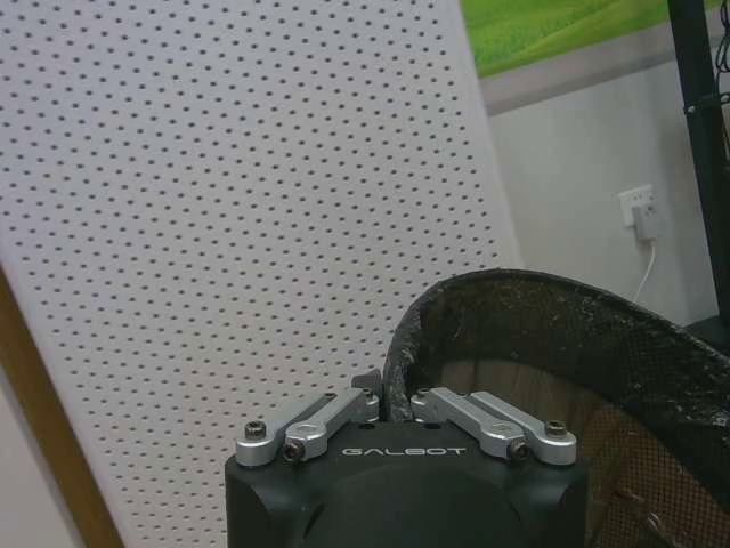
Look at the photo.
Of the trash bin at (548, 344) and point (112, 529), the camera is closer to the trash bin at (548, 344).
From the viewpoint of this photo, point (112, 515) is 0.525 m away.
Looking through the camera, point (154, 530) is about 0.533 m away.
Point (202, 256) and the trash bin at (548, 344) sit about 0.366 m from each other.
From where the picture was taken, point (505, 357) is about 0.303 m away.
